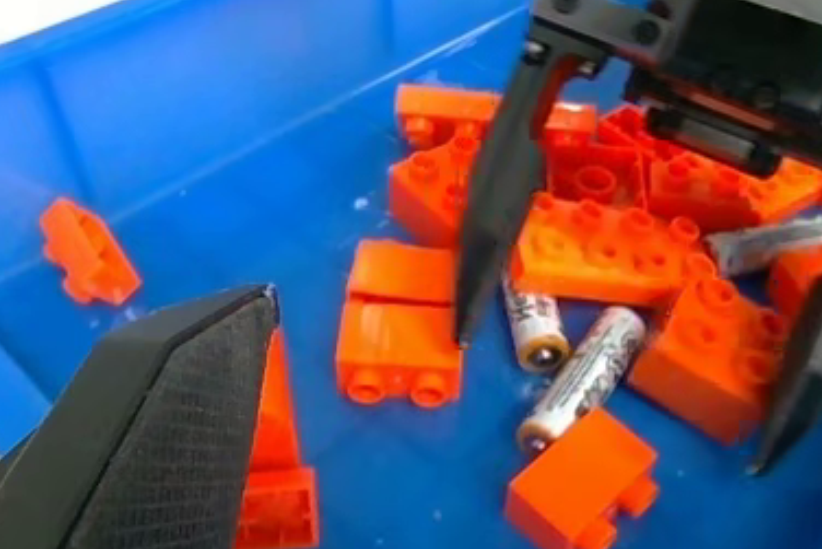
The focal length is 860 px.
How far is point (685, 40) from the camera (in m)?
0.187
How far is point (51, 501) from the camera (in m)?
0.060
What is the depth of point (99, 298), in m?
0.229
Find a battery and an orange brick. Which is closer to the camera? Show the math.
Battery: pixel (593, 370), depth ≈ 21.1 cm
Orange brick: pixel (589, 480), depth ≈ 19.0 cm
Comparison: 19.0 < 21.1
Closer: orange brick
